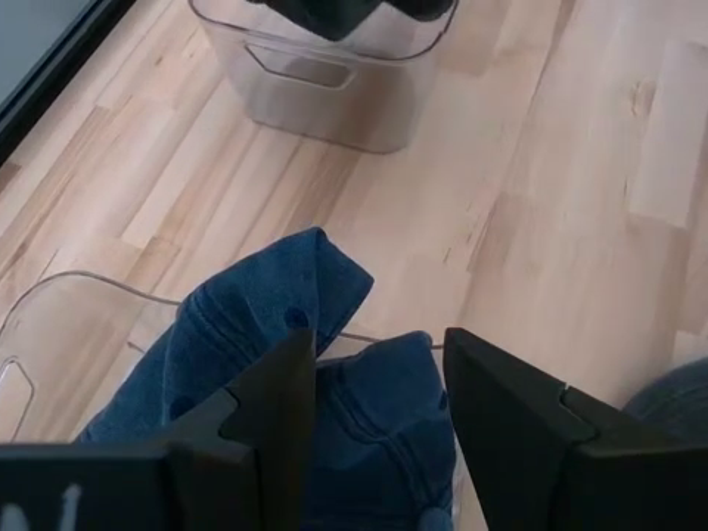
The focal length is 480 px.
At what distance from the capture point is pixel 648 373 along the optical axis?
319mm

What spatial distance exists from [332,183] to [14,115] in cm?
27.3

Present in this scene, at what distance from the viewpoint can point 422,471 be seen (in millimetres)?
210

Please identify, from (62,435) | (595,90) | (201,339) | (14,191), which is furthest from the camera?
(595,90)

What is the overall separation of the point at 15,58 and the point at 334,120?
178.7 centimetres

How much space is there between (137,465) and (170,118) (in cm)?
42.2

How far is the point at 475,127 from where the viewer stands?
39.8 centimetres

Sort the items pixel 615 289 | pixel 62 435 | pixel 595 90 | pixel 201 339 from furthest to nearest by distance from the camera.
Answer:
pixel 595 90
pixel 615 289
pixel 62 435
pixel 201 339

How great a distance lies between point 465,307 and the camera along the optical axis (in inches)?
13.29

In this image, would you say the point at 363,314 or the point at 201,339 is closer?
the point at 201,339

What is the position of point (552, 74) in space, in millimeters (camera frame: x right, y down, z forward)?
(172, -166, 420)

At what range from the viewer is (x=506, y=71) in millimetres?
422

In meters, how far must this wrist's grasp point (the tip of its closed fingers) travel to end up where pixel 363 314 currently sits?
0.227

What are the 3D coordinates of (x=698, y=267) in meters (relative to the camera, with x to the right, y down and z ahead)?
(0.247, 0.002, 0.348)

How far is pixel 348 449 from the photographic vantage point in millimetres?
201

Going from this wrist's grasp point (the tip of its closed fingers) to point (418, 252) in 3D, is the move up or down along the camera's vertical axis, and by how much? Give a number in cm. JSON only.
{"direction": "up", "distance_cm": 2.9}

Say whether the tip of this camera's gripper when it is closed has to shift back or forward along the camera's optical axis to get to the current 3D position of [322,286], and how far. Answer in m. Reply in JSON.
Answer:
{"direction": "forward", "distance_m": 0.073}

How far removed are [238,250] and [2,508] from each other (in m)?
0.328

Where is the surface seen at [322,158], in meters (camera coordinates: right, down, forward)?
(-0.026, -0.087, 0.388)

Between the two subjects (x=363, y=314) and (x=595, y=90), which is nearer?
(x=363, y=314)

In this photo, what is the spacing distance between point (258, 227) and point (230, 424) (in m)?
0.309

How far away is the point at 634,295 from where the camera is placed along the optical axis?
34.0 cm

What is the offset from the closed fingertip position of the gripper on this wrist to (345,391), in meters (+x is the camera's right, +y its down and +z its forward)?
(-0.010, 0.033, 0.091)

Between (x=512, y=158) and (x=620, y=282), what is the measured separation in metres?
0.123

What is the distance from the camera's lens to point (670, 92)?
1.348 feet

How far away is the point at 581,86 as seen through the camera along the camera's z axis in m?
0.415

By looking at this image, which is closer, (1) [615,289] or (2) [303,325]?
(2) [303,325]
